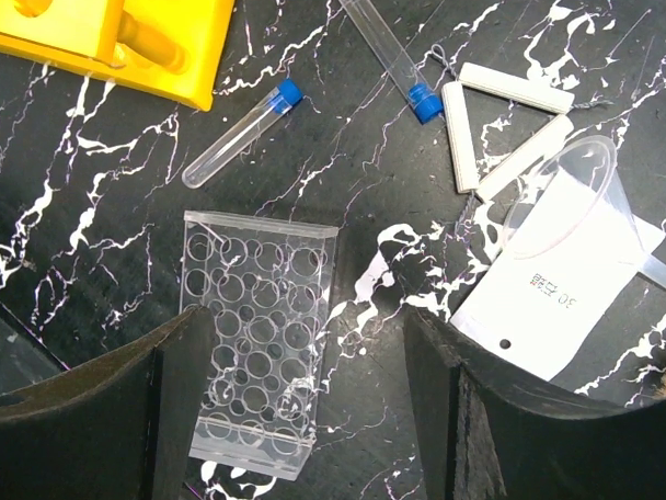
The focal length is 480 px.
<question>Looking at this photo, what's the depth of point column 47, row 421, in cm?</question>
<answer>6.1 cm</answer>
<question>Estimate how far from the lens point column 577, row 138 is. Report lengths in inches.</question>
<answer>9.2 in</answer>
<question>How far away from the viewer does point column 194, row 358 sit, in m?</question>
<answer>0.127 m</answer>
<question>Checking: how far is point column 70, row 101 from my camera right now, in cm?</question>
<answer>29.4 cm</answer>
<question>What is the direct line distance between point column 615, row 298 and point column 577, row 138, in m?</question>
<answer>0.081 m</answer>
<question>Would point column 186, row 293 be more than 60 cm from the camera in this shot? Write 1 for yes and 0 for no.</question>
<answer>0</answer>
